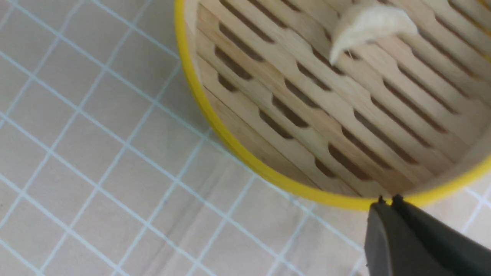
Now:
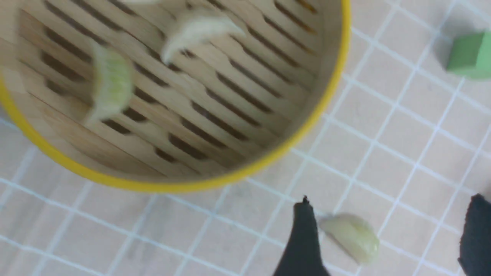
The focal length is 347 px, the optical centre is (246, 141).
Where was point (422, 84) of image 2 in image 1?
out of view
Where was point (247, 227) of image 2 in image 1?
hidden
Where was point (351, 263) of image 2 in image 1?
out of view
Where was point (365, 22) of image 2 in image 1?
out of view
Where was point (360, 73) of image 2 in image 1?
out of view
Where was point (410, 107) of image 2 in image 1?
out of view
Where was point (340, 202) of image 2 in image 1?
out of view
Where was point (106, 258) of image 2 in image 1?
out of view
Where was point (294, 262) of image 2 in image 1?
on the gripper
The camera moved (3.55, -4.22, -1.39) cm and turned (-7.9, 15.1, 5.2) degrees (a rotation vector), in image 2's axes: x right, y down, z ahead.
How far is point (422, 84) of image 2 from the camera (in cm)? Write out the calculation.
In image 1: out of view, so can't triangulate
Estimated depth ~ 31.5 cm
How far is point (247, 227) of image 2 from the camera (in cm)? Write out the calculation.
In image 1: hidden, so can't triangulate
Estimated depth ~ 28.9 cm
